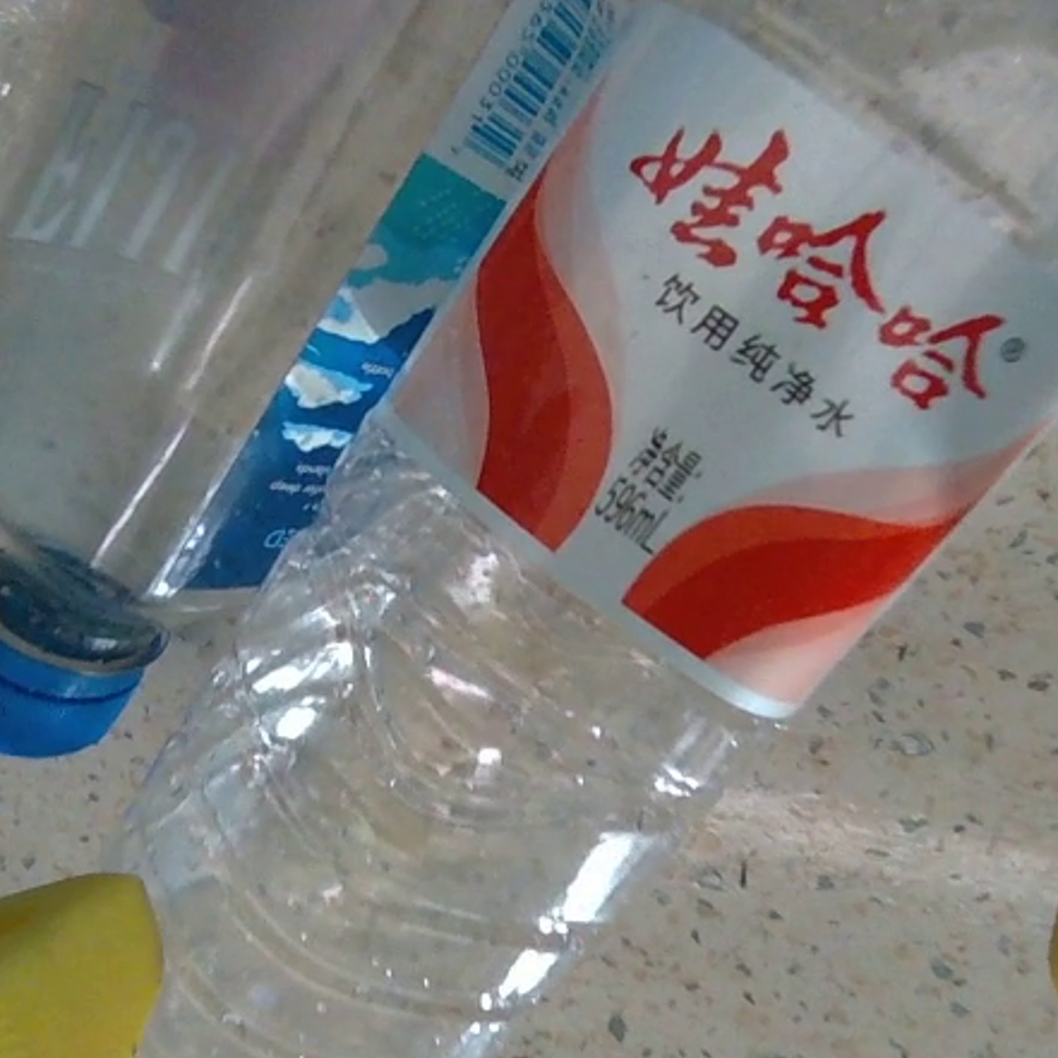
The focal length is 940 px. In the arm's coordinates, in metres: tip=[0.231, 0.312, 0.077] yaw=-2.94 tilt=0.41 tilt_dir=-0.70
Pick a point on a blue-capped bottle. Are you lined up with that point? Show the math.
Blue-capped bottle: pixel (34, 660)
Spot straight below the gripper: (628, 871)
Offset right in the picture: about -0.094 m
Offset up in the picture: about 0.016 m
Picture right, in the arm's axes = (cos(yaw), sin(yaw)) = (cos(-2.94), sin(-2.94)) = (-0.980, -0.200)
Picture up, in the arm's axes = (-sin(yaw), cos(yaw)) = (0.200, -0.980)
Move = offset right * picture right + offset up * picture up = -0.094 * (-0.980, -0.200) + 0.016 * (0.200, -0.980) = (0.095, 0.003) m
Goal = tip + move = (0.231, 0.312) + (0.095, 0.003) = (0.326, 0.315) m
Length of the move = sqrt(0.095^2 + 0.003^2) = 0.095 m
Lined up (within 0.02 m)? 0.095 >= 0.02, so no
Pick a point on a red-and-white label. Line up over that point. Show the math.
Red-and-white label: pixel (754, 397)
Spot straight below the gripper: (628, 871)
Offset right in the picture: about 0.013 m
Offset up in the picture: about 0.050 m
Picture right, in the arm's axes = (cos(yaw), sin(yaw)) = (cos(-2.94), sin(-2.94)) = (-0.980, -0.200)
Picture up, in the arm's axes = (-sin(yaw), cos(yaw)) = (0.200, -0.980)
Move = offset right * picture right + offset up * picture up = 0.013 * (-0.980, -0.200) + 0.050 * (0.200, -0.980) = (-0.003, -0.052) m
Goal = tip + move = (0.231, 0.312) + (-0.003, -0.052) = (0.228, 0.260) m
Length of the move = sqrt((-0.003)^2 + (-0.052)^2) = 0.052 m
Lined up already (within 0.02 m)? 0.052 >= 0.02, so no
